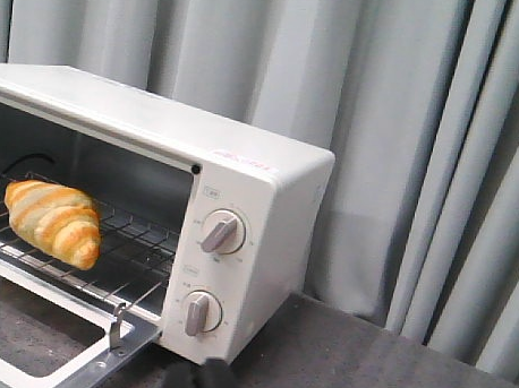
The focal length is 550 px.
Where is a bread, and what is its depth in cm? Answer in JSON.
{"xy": [54, 217], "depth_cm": 49.3}
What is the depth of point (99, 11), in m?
0.796
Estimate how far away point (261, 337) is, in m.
0.609
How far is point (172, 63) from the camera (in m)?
0.778
